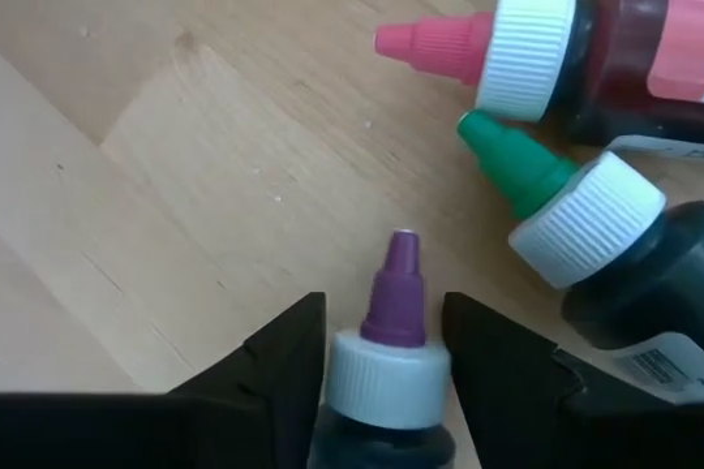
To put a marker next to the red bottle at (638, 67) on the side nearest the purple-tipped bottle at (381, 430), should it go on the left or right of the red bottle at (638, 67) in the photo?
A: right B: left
B
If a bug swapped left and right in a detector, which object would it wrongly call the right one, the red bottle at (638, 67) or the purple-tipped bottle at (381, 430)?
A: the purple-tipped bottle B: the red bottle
A
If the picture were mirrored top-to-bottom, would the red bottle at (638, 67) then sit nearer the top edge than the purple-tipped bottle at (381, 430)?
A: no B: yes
A
